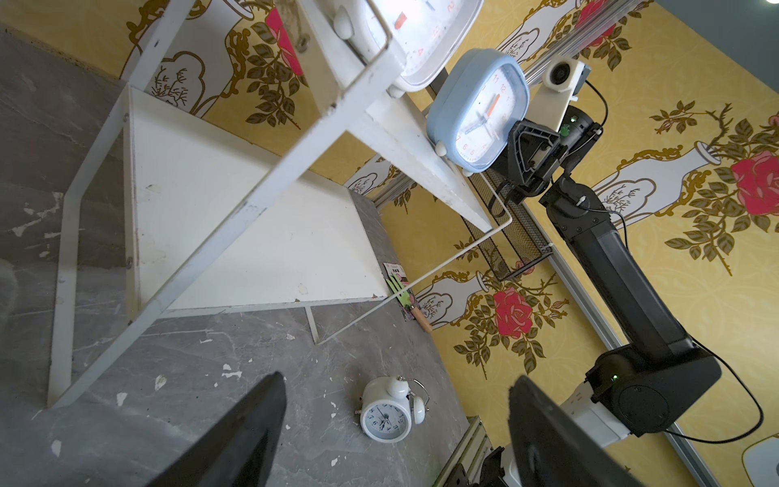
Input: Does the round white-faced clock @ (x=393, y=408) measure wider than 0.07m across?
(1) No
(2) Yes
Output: (2) Yes
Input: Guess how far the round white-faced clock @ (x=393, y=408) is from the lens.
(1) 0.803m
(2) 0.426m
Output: (2) 0.426m
